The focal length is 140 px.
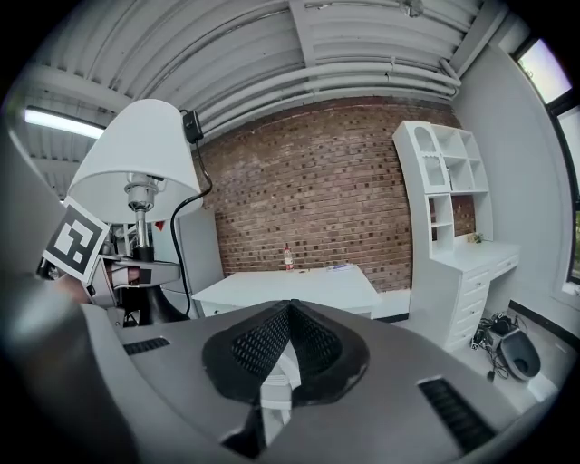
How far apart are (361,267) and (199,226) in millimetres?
1678

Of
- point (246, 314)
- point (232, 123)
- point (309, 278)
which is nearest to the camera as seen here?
point (246, 314)

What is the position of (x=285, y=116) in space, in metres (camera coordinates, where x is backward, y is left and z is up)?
(-1.290, 0.052, 1.323)

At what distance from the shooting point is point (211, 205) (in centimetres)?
159.0

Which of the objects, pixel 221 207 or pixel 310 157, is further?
pixel 221 207

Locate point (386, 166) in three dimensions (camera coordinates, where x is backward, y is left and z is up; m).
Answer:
(-1.090, -0.928, 0.637)

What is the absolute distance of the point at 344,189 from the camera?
1209 millimetres

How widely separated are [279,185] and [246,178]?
42.0cm

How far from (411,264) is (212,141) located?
282.2 cm

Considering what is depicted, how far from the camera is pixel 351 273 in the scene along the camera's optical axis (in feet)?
3.082

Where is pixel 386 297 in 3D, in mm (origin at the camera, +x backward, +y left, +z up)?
(-1147, -976, -667)

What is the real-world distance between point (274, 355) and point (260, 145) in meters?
1.720

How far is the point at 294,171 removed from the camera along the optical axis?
1313 millimetres

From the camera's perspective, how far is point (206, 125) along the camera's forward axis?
1.242m

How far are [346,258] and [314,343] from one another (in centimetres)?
129.6

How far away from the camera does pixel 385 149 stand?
107.4 cm

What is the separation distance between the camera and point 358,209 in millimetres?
1191

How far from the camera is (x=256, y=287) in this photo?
938 mm

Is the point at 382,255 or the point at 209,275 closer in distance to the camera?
the point at 382,255

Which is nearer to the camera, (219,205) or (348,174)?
(348,174)

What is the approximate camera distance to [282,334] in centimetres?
9.0

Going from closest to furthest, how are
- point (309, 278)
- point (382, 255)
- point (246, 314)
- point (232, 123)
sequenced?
point (246, 314)
point (309, 278)
point (382, 255)
point (232, 123)

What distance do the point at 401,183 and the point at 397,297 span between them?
1.144 metres
